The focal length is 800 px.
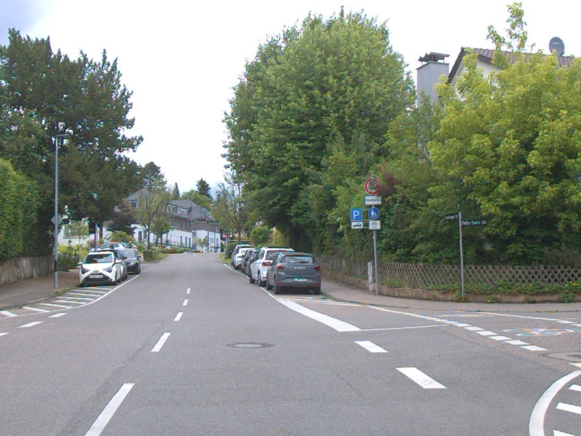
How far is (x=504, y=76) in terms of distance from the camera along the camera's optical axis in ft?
82.7

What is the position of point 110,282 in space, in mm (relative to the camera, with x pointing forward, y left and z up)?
(34984, 7920, -2714)

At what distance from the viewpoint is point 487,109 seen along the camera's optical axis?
78.4ft

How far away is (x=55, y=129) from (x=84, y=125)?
6.92ft

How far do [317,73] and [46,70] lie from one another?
14.1 m

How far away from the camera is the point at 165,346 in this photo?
12662mm

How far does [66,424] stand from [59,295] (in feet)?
80.0

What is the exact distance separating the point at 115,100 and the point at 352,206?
20082 millimetres

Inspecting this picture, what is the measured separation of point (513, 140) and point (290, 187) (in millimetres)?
22264

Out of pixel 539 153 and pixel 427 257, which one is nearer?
pixel 539 153

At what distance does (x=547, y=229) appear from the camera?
24.7 metres

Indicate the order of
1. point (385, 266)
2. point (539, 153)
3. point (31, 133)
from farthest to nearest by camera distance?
point (31, 133) > point (385, 266) > point (539, 153)

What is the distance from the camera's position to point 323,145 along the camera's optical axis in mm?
46063

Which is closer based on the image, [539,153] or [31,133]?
[539,153]

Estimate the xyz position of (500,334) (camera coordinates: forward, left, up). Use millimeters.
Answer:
(13559, -3554, -1872)

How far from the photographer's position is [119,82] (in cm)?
4531

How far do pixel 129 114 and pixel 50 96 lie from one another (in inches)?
178

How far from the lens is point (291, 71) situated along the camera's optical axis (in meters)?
45.1

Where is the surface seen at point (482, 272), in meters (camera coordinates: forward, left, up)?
(24.80, -5.92, -1.59)

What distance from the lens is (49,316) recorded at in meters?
20.8

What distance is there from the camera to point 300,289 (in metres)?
32.5

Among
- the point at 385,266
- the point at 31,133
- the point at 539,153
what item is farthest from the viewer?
the point at 31,133

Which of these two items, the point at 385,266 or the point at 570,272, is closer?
the point at 570,272
